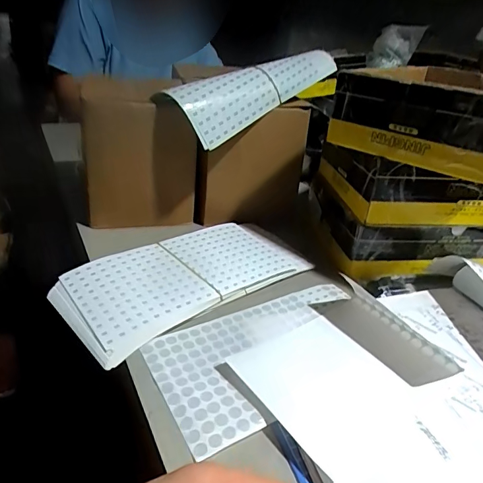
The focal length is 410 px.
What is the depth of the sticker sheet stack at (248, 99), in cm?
52.5
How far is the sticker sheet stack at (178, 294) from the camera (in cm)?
46.5
